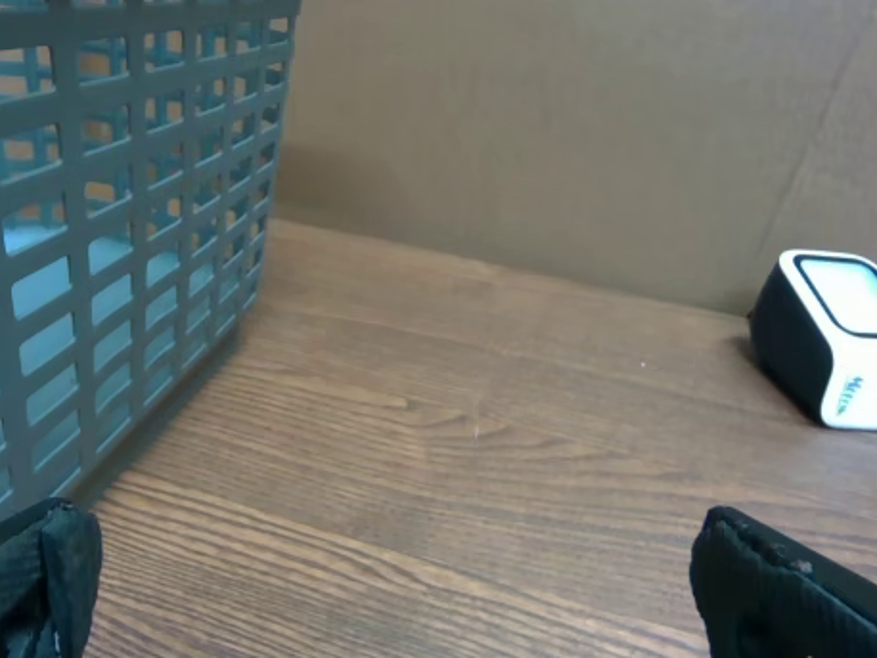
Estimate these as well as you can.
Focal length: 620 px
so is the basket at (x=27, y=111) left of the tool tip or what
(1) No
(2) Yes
(2)
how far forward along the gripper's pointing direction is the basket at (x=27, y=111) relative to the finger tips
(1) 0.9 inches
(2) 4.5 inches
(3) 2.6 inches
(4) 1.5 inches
(2)
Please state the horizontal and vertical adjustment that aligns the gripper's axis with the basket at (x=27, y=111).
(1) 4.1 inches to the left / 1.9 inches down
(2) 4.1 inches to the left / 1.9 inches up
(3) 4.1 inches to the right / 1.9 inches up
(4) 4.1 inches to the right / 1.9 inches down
(2)
